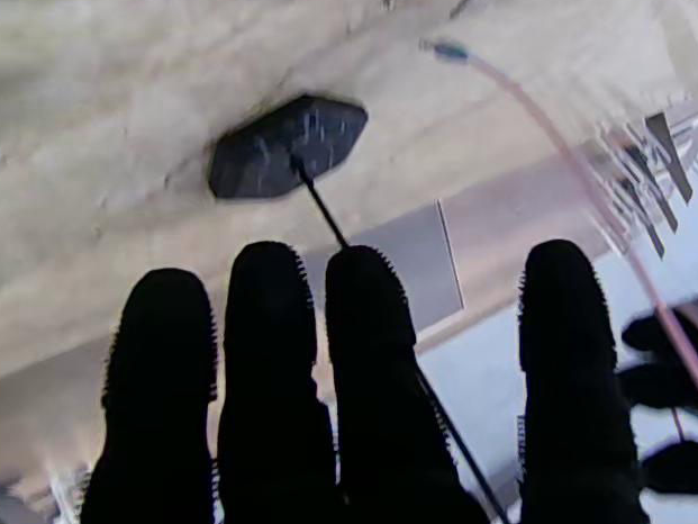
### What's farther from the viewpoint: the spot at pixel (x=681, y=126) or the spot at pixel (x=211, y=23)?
the spot at pixel (x=681, y=126)

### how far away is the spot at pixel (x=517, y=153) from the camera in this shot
~63.0 centimetres

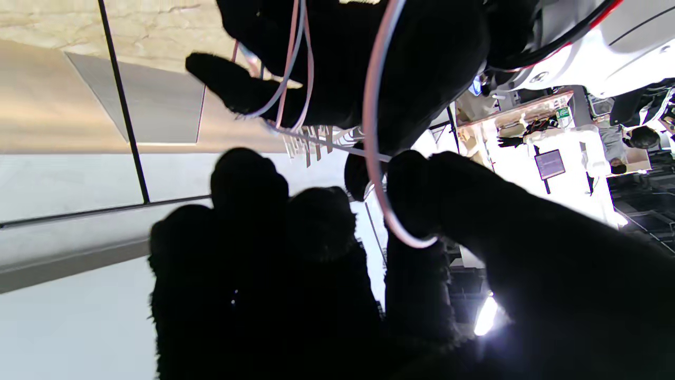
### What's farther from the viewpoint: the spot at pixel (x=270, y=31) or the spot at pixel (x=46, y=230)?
the spot at pixel (x=46, y=230)

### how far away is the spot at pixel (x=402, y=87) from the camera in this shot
~14.4 centimetres

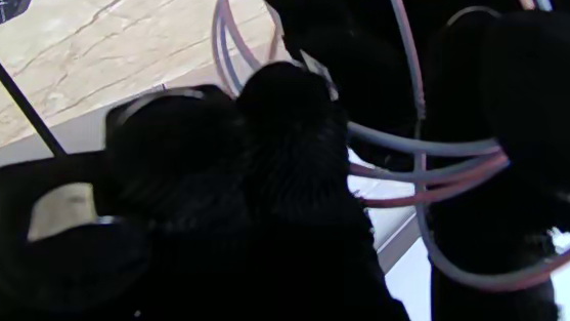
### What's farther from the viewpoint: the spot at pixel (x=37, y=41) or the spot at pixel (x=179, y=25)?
the spot at pixel (x=179, y=25)

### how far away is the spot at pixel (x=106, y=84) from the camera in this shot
~48.0 centimetres

